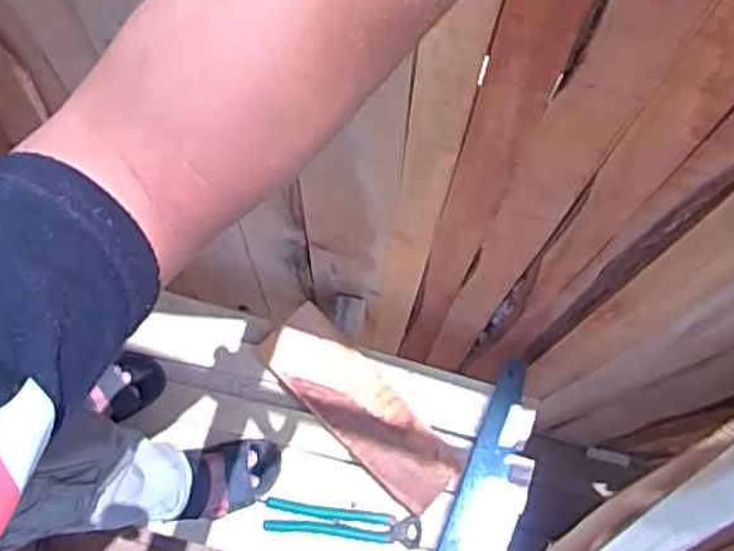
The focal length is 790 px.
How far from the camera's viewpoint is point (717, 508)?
3.583 feet

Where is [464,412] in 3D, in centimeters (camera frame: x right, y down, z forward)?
(16.1, 22.6, 129.9)

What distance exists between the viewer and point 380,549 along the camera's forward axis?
122.9 centimetres

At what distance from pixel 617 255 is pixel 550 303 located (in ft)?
0.753

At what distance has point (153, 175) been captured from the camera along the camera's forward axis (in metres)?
0.310

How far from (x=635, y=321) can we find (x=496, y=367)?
1.193 feet

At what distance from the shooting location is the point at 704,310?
1054 millimetres

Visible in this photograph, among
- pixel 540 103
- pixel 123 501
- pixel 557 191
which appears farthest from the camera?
pixel 123 501

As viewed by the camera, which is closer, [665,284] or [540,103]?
[540,103]

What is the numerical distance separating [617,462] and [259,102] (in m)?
1.940

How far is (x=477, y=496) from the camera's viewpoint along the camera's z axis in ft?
4.196

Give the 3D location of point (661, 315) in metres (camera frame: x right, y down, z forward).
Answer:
(0.390, 0.054, 1.051)

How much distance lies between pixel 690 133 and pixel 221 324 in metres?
0.852

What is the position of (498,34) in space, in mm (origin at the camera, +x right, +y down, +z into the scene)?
(101, -185, 622)

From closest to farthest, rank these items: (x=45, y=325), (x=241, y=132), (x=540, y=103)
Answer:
(x=45, y=325)
(x=241, y=132)
(x=540, y=103)

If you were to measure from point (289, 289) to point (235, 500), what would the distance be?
1.387ft

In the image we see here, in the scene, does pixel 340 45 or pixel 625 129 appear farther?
pixel 625 129

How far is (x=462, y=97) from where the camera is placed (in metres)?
0.719

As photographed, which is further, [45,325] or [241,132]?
[241,132]

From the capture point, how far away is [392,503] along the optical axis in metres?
1.237

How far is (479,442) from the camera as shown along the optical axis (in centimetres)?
129.2

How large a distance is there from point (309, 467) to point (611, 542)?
564mm

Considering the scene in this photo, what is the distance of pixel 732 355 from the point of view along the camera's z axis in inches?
44.86
